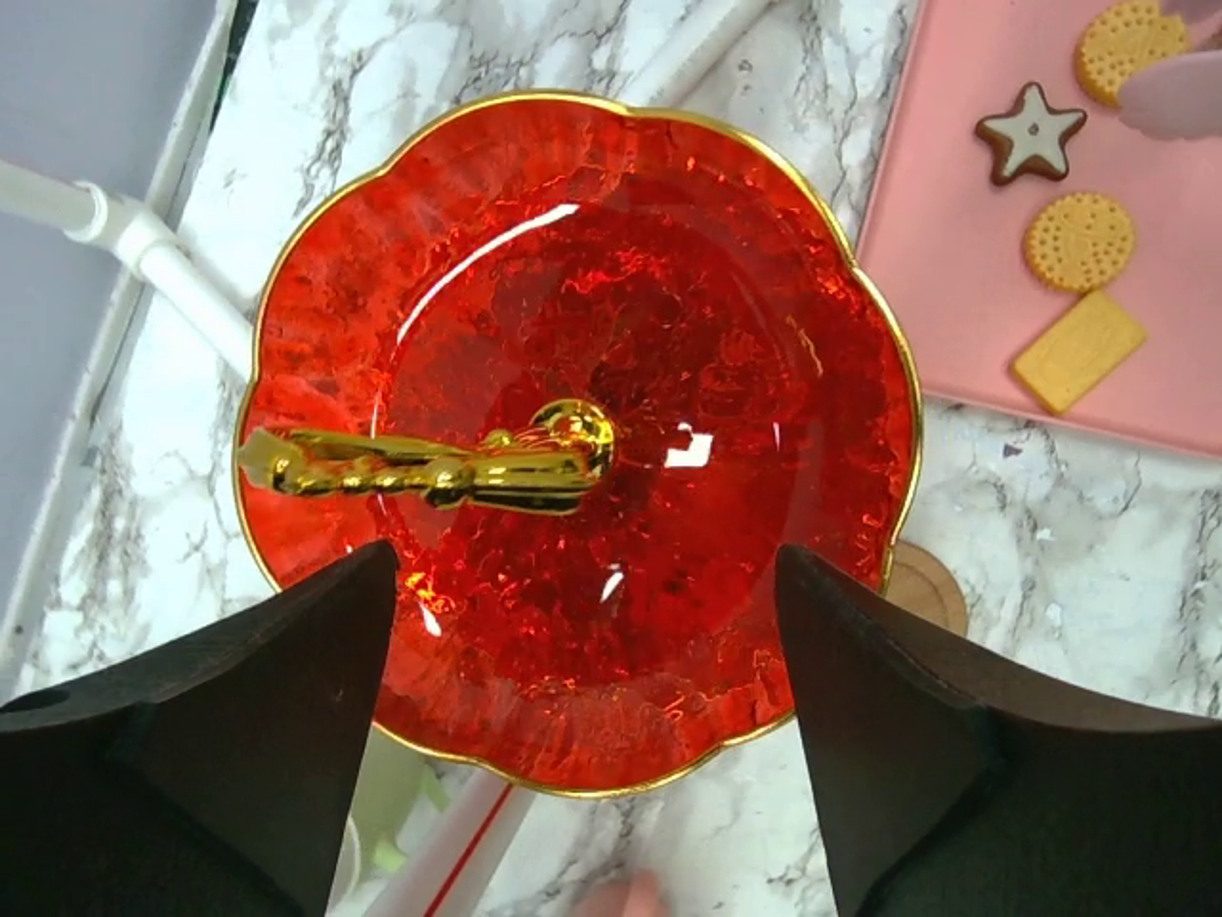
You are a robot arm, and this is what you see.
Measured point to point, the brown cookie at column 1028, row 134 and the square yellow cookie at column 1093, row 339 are 0.105 meters apart.
